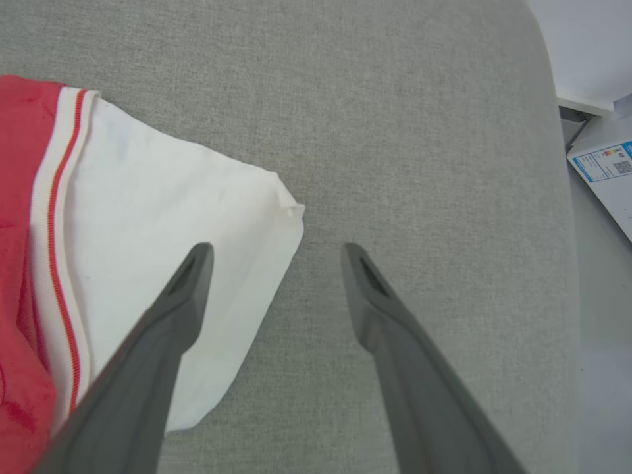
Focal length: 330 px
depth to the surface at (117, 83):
156 millimetres
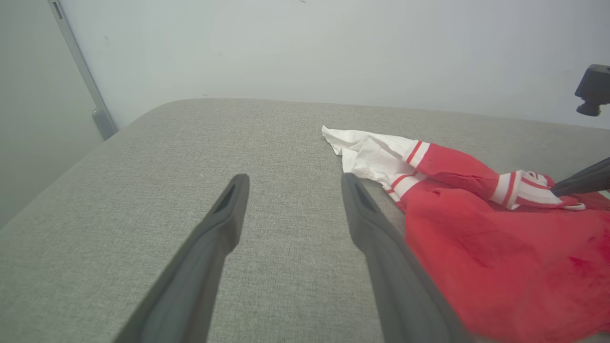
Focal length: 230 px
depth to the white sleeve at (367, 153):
248 millimetres
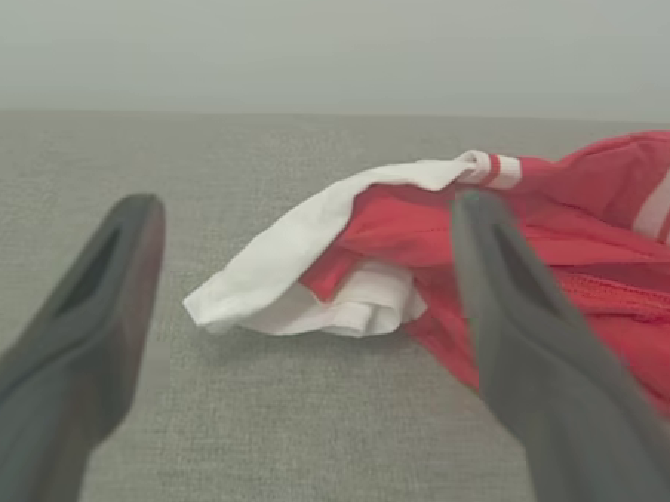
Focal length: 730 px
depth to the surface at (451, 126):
488 millimetres
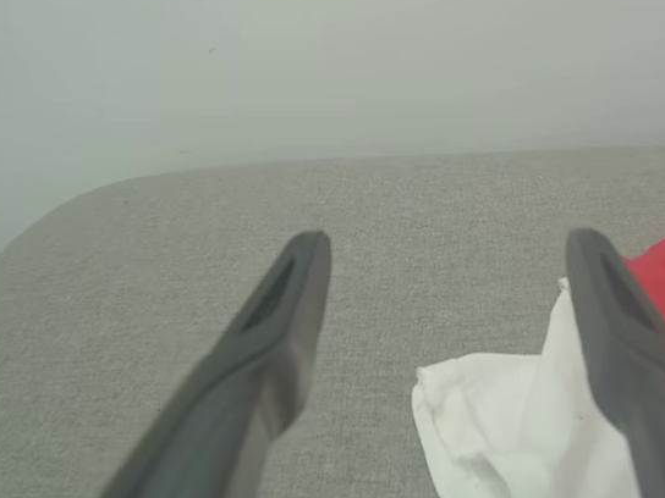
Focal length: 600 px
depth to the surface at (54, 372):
321 millimetres
